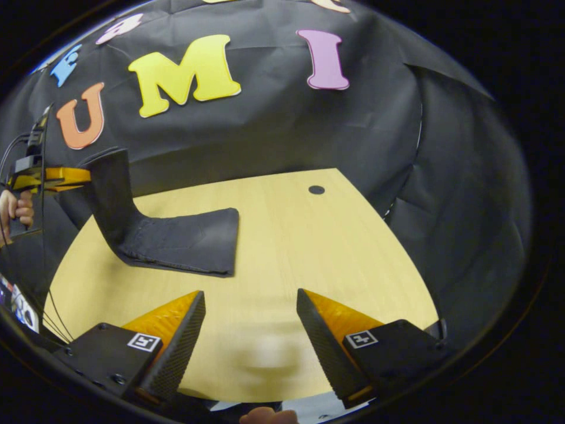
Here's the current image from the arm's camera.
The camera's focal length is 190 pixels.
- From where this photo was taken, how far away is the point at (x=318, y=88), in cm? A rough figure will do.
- 50 centimeters.
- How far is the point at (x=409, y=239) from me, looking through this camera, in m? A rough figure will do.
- 0.90 meters.
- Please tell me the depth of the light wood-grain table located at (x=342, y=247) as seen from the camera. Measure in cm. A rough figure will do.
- 42 centimeters.
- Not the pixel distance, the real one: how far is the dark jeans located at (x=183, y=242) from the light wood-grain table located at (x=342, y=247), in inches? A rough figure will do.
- 15 inches.
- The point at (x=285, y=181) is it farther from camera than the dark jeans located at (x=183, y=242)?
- Yes.
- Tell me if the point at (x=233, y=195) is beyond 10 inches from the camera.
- Yes.
